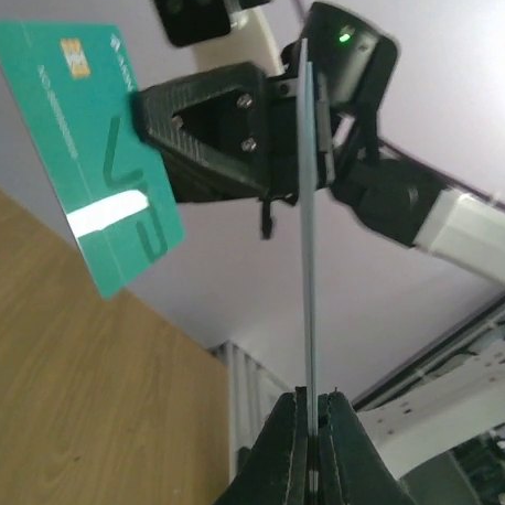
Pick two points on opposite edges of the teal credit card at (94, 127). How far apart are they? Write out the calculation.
Actual span ≈ 8.5 cm
Edges: (49, 24), (153, 263)
Span in the image = √((153 - 49)² + (263 - 24)²) = 261 px
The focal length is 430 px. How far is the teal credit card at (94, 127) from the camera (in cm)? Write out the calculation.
Depth = focal length × actual span / span in the image = 430 × 8.5 / 261 = 14.0 cm
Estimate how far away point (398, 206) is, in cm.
31.0
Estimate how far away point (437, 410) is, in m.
0.407
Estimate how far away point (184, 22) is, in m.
0.229
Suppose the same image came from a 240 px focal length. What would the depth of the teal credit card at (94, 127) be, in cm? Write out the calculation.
Depth = focal length × actual span / span in the image = 240 × 8.5 / 261 = 7.8 cm
